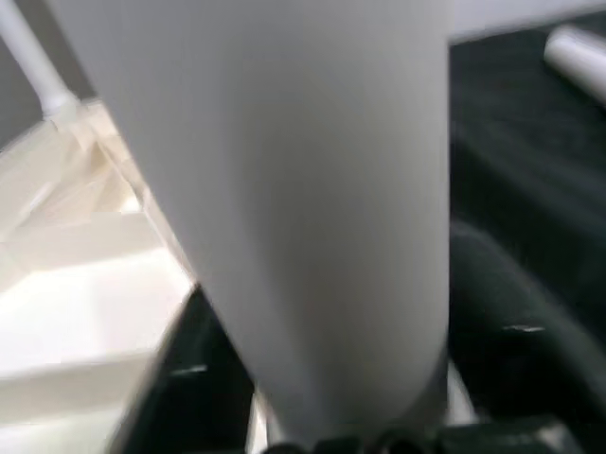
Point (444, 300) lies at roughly 5.8 centimetres from the camera.
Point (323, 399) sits 6.0 centimetres from the camera.
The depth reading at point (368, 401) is 5.9 centimetres.
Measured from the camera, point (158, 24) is 4.3 centimetres away.
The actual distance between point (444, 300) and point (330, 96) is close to 3.4 centimetres.
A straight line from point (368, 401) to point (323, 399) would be 0.7 centimetres long.
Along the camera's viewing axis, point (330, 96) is 4.9 centimetres out.
